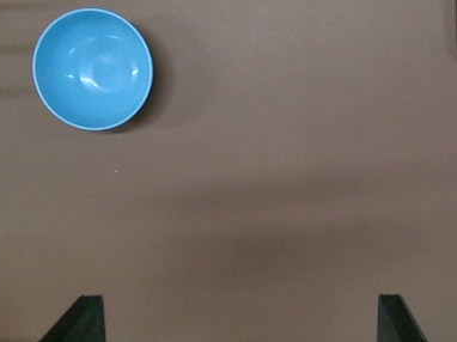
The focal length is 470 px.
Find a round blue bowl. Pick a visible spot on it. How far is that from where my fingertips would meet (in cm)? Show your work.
Where the fingertips would meet: at (242, 304), depth ≈ 16.4 cm
Round blue bowl: at (91, 65), depth ≈ 54.6 cm
Forward = object depth − fingertip depth = 54.6 − 16.4 = 38.2 cm
Right of the fingertips ≈ -20.3 cm
Down from the fingertips ≈ -13.9 cm
Distance = √(forward² + right² + down²) = √(38.2² + (-20.3)² + (-13.9)²) = 45.4 cm
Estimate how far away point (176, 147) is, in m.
0.568
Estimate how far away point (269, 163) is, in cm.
56.7
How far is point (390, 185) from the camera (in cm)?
56.7
